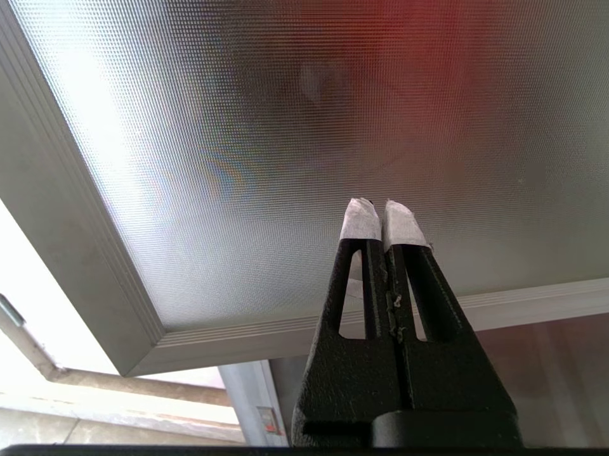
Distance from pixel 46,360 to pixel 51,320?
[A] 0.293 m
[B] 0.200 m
[B] 0.200 m
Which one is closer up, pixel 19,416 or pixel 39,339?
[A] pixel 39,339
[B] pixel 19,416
[A] pixel 39,339
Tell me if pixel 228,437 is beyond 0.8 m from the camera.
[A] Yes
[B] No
[A] Yes
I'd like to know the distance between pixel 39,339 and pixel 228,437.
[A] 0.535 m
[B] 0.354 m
[A] 0.535 m
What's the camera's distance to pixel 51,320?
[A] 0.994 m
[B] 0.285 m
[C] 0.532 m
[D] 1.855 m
[A] 0.994 m
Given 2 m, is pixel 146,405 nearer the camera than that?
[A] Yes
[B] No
[A] Yes
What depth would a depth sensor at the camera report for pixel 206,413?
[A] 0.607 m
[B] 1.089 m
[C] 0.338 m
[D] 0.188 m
[B] 1.089 m
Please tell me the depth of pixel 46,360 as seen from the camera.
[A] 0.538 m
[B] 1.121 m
[B] 1.121 m
